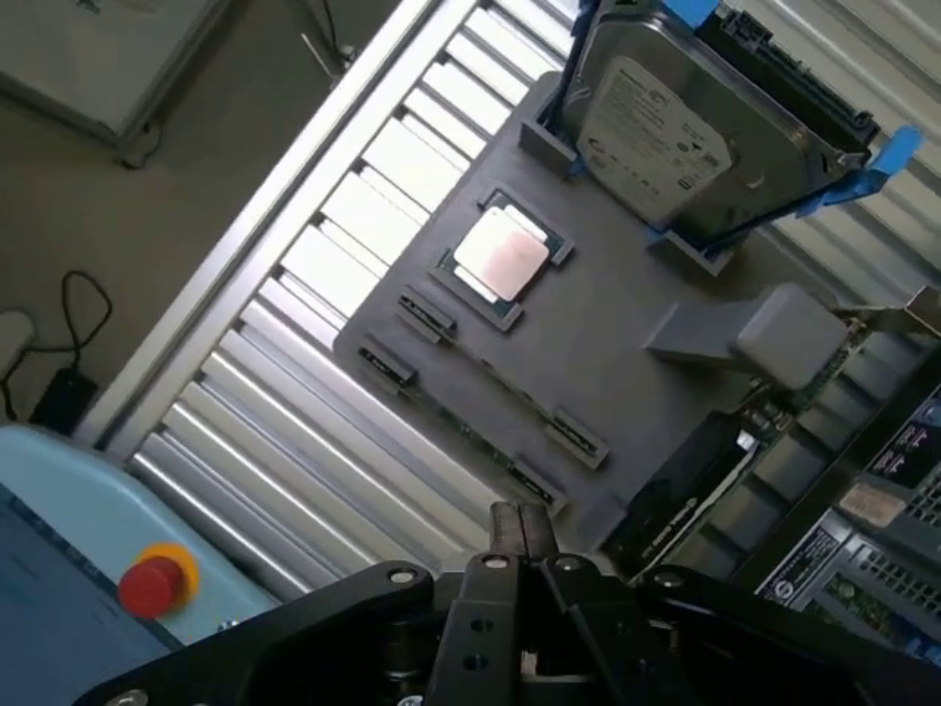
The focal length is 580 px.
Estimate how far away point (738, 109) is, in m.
0.189
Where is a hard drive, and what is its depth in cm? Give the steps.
Pixel: (710, 133)
Endpoints: (590, 29), (799, 202)
Size in pixels = √((799 − 590)² + (202 − 29)²) = 271 px
Physical size ≈ 9.9 cm
Distance from the camera = focal length × physical size ÷ size in pixels = 580 × 9.9 ÷ 271 = 21.2 cm
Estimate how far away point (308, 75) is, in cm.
116.7
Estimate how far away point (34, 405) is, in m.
1.235
